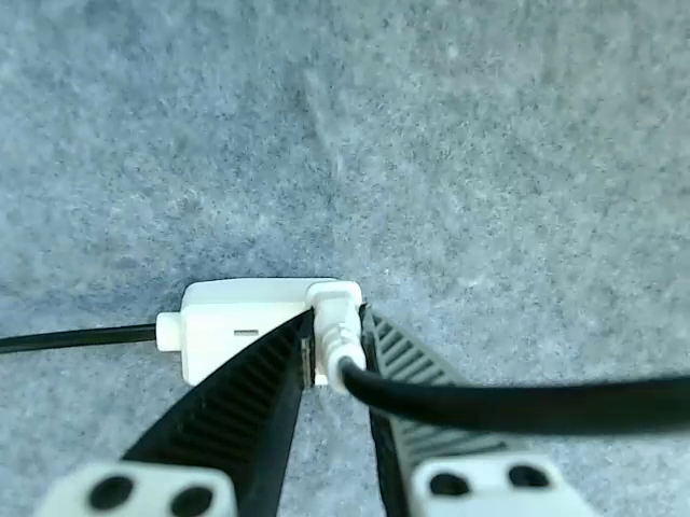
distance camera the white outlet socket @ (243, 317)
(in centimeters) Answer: Estimated at 13.6 cm.
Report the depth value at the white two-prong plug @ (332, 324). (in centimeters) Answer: Somewhere near 12.0 cm.
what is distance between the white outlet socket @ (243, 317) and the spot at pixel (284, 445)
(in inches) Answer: It comes to 1.7 in.
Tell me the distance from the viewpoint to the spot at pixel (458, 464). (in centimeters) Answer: Estimated at 7.5 cm.
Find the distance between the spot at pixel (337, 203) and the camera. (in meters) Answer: Estimated at 0.150 m.
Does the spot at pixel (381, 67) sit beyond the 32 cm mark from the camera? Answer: No.
